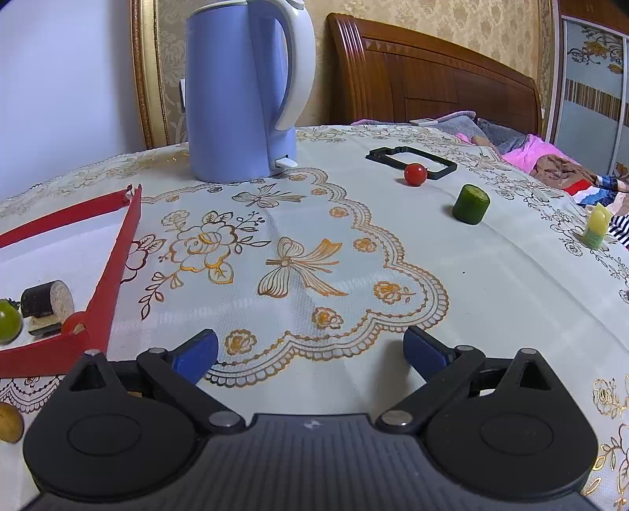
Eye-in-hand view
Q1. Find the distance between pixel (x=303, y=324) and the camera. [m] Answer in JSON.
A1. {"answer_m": 0.17}

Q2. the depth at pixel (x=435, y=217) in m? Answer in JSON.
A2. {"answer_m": 0.26}

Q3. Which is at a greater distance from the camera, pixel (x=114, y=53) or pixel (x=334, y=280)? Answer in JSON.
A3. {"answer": "pixel (x=114, y=53)"}

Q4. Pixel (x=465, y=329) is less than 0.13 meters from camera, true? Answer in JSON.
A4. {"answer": false}

